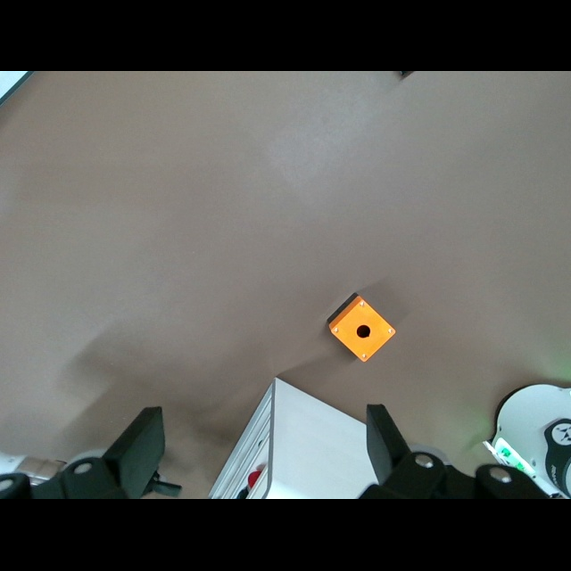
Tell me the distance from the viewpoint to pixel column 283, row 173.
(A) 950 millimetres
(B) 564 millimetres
B
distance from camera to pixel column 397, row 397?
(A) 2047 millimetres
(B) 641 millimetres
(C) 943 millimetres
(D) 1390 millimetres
B
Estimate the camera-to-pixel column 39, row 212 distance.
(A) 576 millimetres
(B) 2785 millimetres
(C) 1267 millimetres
A
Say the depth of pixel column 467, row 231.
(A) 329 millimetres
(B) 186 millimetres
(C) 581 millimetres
C
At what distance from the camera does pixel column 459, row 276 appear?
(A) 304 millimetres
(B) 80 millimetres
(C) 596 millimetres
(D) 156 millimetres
C
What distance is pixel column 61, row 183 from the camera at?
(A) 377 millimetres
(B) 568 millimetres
B
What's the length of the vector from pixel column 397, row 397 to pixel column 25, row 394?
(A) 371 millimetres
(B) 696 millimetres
B
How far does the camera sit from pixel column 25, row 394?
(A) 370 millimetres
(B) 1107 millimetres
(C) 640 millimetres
C
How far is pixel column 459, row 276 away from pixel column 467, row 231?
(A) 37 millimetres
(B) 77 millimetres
B
